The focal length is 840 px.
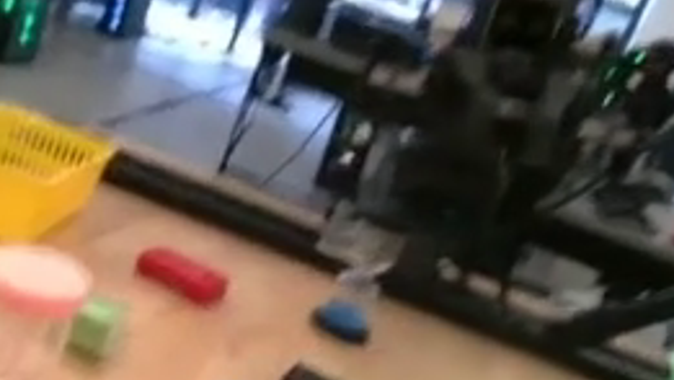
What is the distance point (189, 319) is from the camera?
55.5cm

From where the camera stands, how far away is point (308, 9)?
1.26 meters

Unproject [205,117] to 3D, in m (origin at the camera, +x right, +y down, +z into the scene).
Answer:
(-0.708, -0.382, 4.450)

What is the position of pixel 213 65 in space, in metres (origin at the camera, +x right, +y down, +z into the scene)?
(-0.668, -0.653, 4.467)

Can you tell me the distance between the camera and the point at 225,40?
4.43 metres

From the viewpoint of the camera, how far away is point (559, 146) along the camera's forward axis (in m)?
0.57

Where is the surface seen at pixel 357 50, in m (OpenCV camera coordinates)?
(0.022, -0.188, 1.195)

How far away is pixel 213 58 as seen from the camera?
14.631ft

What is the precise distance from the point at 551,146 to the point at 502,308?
243mm

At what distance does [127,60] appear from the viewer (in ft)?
16.02

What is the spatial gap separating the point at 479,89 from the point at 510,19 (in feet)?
0.26

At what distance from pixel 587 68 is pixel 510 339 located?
0.817 feet

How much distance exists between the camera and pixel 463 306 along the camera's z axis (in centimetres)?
74.0

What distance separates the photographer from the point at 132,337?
1.638ft

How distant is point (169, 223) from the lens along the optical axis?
71.6 centimetres
